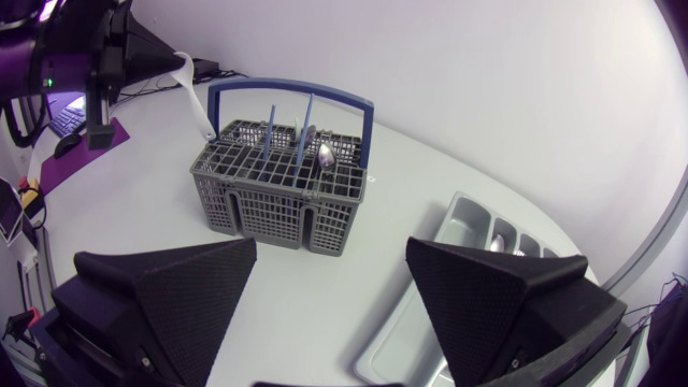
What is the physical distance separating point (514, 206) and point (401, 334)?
46.7cm

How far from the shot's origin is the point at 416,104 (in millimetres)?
639

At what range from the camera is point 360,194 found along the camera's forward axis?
0.915 ft

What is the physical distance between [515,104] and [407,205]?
40.4 cm

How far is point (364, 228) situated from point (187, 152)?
1.384 feet

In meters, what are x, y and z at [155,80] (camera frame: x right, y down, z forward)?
(-0.867, -0.491, 0.877)

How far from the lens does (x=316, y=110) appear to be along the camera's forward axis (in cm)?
73.5

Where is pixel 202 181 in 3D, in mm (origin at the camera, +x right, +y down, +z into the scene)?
(-164, 0, 275)

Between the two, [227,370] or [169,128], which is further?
[169,128]

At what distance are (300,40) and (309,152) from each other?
1.939ft

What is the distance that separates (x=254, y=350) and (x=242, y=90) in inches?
32.31

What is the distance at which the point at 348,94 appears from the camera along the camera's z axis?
10.53 inches

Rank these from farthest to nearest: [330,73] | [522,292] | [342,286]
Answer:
[330,73] > [342,286] > [522,292]

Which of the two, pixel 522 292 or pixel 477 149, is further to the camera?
pixel 477 149

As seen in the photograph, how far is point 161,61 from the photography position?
0.15 m

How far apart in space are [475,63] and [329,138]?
1.474ft

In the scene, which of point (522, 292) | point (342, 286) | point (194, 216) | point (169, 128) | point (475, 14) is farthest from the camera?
point (169, 128)

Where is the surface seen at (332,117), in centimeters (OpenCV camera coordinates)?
(-0.4, -18.8, 70.7)

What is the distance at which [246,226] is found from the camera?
0.33m

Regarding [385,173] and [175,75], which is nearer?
[175,75]

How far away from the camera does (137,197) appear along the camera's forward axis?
358 millimetres

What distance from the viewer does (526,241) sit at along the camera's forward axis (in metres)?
0.35

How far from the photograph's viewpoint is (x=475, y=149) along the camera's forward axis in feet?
1.97
